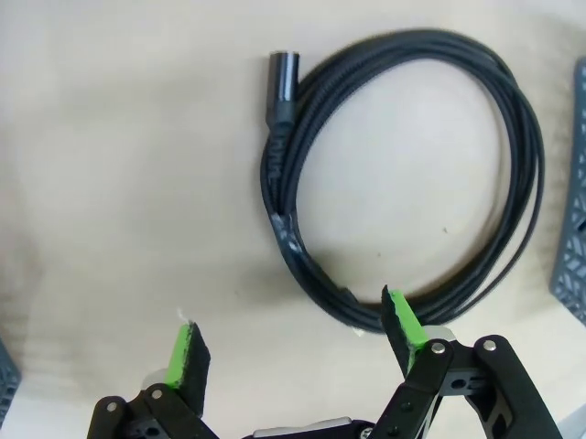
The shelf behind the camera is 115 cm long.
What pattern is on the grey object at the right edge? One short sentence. It has a lattice of small cut-out holes.
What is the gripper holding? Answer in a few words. Nothing, its jaws are empty.
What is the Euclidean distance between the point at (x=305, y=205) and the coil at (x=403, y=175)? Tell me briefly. About 5.4 cm, straight-line.
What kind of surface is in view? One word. Tabletop
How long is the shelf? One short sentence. The shelf is 115 cm long.
